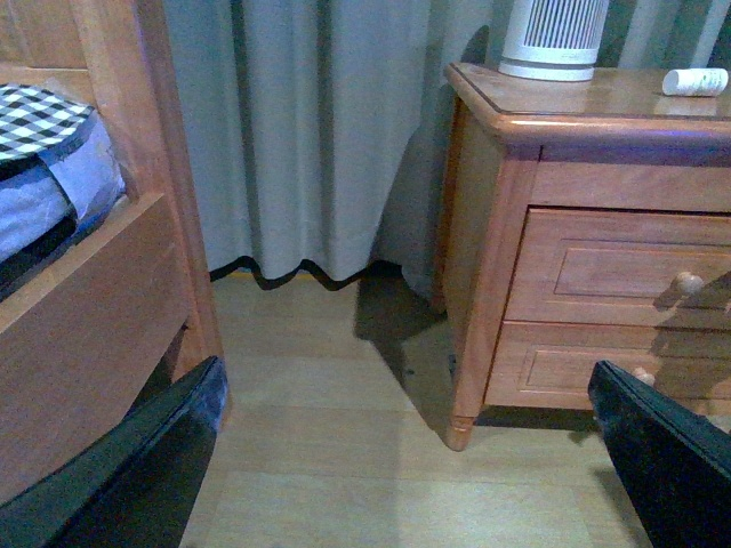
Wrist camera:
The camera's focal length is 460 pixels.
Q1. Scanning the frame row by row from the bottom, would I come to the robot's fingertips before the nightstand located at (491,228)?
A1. Yes.

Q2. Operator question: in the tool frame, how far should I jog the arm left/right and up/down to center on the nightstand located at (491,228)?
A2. Move the gripper 12.2 cm to the right and 12.0 cm down.

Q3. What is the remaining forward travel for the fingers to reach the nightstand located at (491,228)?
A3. The nightstand located at (491,228) is 35.6 cm ahead.

